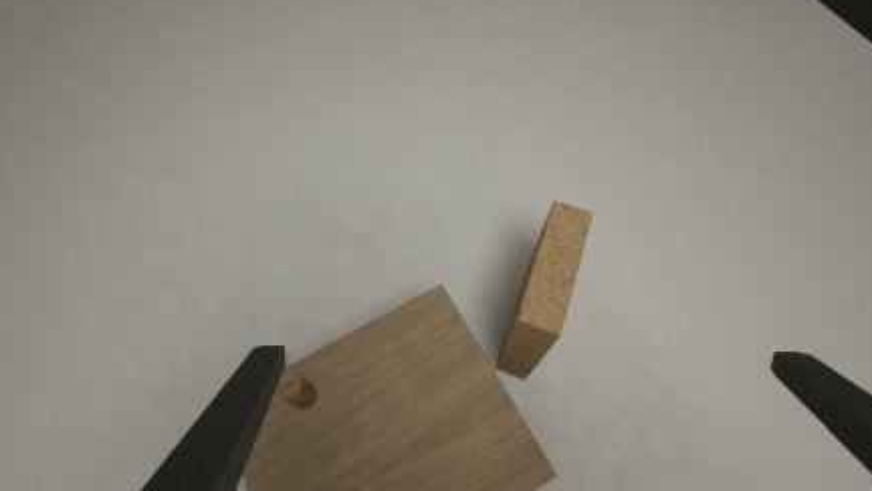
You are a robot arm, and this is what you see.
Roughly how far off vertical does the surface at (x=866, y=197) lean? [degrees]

90

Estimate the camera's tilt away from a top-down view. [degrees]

24

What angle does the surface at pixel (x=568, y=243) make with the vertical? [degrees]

90

